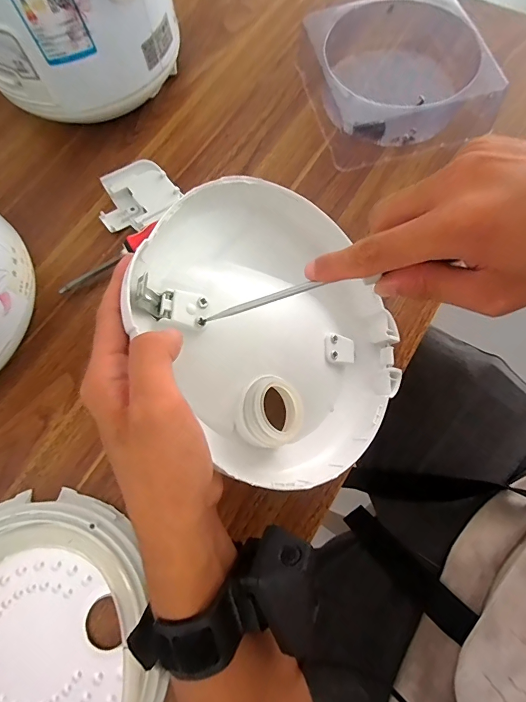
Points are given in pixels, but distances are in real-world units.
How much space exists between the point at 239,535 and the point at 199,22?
0.583 meters

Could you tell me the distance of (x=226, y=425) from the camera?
9.79 inches

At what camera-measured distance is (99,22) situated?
13.13 inches

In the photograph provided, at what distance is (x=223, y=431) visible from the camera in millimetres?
247

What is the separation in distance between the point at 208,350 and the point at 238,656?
0.590 ft

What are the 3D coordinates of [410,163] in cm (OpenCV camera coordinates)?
(15.2, -19.3, 39.9)

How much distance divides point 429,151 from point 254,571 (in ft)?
1.363

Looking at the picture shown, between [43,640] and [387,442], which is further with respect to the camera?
[387,442]

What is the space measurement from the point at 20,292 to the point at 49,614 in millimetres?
243

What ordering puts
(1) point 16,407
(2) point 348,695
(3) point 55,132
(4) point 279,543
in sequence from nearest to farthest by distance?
(4) point 279,543, (1) point 16,407, (2) point 348,695, (3) point 55,132

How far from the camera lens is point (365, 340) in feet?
1.086

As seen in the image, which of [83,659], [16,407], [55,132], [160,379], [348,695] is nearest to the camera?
[160,379]

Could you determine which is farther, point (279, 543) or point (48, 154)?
point (48, 154)

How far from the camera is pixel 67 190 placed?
0.402 meters

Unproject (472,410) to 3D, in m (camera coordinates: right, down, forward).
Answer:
(0.252, 0.072, 0.466)

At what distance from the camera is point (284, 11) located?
0.490 meters

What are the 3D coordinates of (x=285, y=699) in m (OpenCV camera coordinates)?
(0.014, 0.215, 0.239)

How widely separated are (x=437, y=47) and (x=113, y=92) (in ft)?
1.198

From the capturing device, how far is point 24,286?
31.7 cm

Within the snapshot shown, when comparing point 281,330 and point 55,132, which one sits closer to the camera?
point 281,330

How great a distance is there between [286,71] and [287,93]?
3.3cm

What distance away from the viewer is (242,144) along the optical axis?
41.7 cm

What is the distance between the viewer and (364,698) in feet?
1.249
